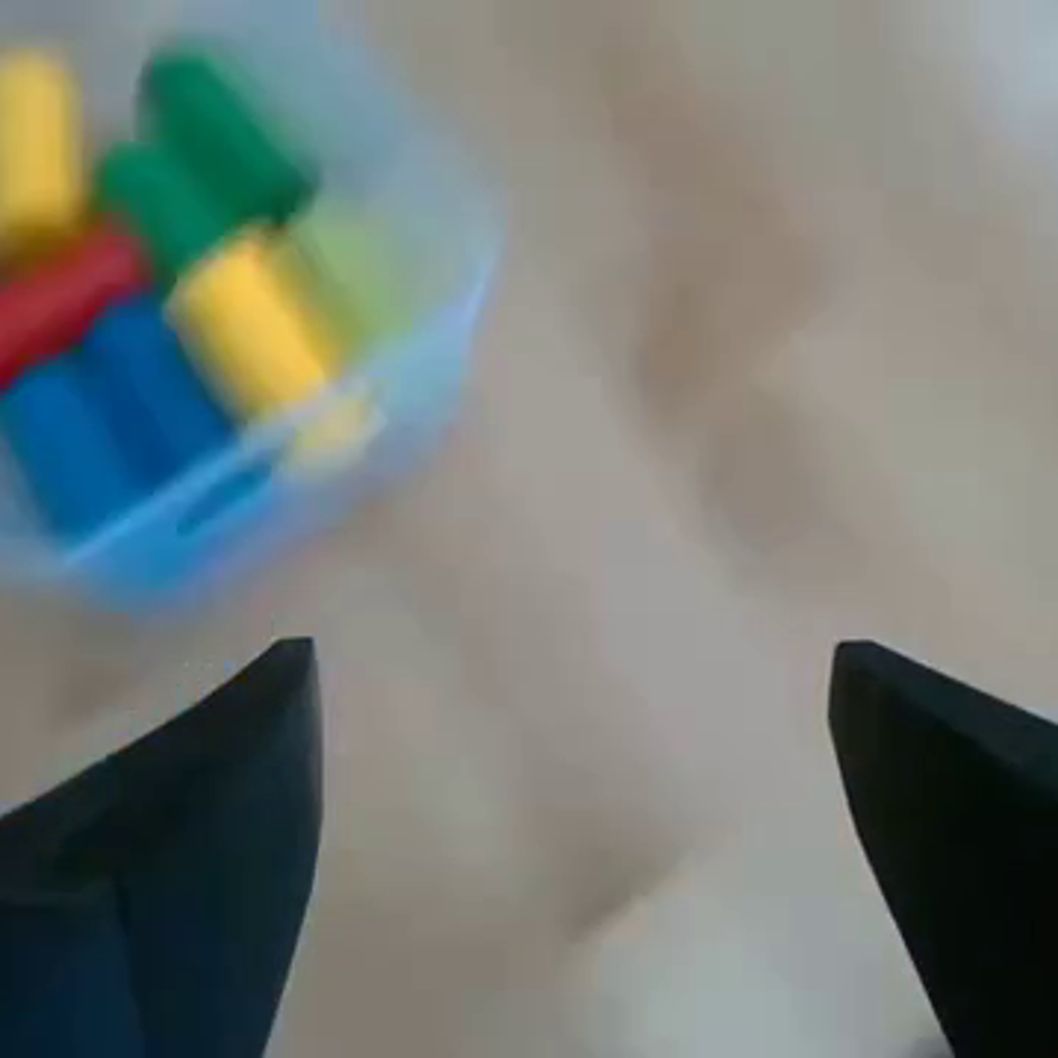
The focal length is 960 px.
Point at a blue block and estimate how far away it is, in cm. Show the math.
Position in the image: (83, 481)
Endpoints: (22, 471), (107, 423)
Apparent size = √((107 - 22)² + (471 - 423)²) = 98 px
Physical size ≈ 2.6 cm
Depth = focal length · physical size / apparent size = 960 · 2.6 / 98 = 25.5 cm
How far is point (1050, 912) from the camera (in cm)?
7.1
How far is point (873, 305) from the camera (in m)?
0.318
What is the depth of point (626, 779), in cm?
26.2
